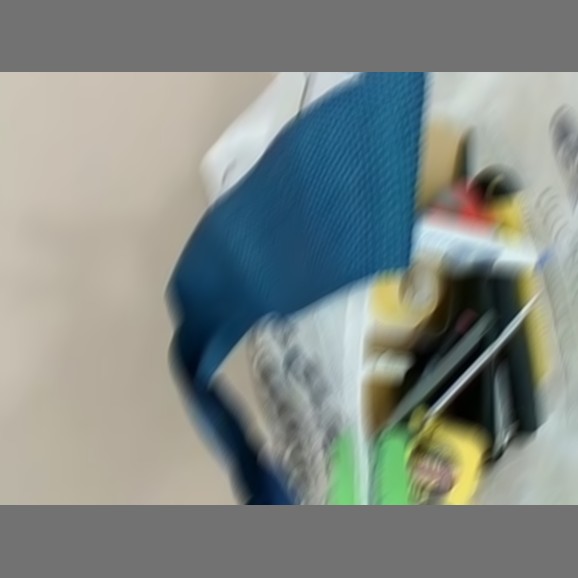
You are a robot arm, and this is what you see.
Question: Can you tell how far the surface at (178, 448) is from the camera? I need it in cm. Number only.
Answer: 40.8

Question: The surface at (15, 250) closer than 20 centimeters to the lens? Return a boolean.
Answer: false

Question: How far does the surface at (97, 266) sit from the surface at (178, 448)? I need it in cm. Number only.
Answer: 12.7

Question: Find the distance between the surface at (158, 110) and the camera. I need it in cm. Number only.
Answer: 40.9

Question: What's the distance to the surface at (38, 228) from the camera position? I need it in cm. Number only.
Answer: 39.9

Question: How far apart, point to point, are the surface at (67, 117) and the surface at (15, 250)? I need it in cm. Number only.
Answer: 9.1

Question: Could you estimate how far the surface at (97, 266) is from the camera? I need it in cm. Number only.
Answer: 40.3

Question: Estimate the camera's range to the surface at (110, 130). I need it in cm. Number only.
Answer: 40.5

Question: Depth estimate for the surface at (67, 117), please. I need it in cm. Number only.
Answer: 40.2

